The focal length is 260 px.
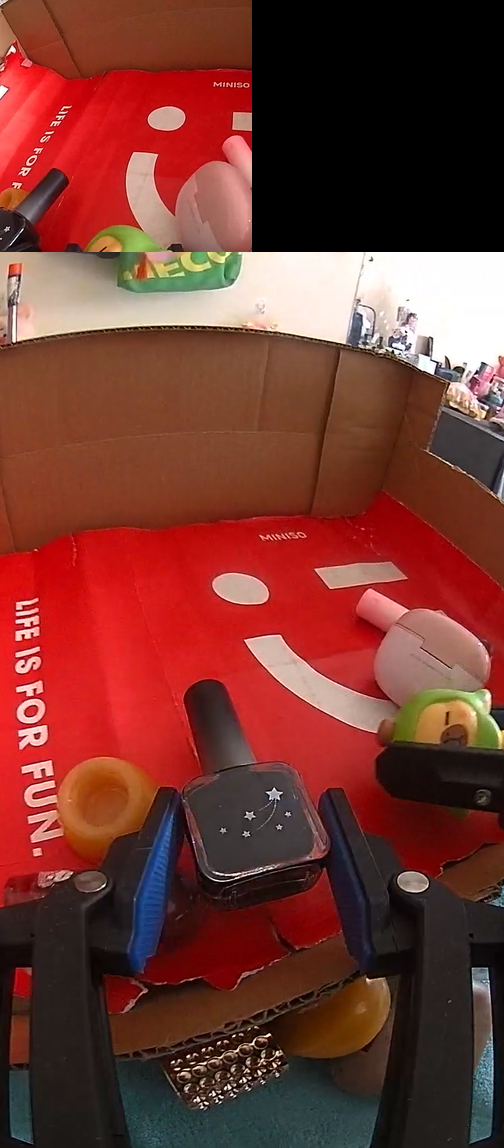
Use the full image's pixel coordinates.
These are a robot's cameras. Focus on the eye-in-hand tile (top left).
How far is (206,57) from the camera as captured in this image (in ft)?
0.814

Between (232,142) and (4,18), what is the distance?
0.985ft

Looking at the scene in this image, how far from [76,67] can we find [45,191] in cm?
19.7

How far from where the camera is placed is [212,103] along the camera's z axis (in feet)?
0.718

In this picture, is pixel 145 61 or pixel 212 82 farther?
pixel 145 61

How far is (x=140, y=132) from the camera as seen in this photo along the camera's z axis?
0.696ft

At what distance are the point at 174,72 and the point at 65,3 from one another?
0.458ft

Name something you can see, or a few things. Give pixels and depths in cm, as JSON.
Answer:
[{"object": "pink oval case", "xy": [215, 213], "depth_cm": 10.4}]

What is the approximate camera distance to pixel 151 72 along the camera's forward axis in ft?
0.923

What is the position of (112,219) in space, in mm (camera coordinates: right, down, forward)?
(-9, 59, 157)

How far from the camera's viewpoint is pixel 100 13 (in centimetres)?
25.3

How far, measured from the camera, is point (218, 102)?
0.218m

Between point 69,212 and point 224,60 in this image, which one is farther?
point 224,60

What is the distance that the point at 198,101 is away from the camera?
8.91 inches

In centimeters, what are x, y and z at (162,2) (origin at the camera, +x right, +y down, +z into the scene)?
(3.3, -11.9, 22.4)

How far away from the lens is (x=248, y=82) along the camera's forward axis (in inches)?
8.90

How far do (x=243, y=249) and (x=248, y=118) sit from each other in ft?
0.415
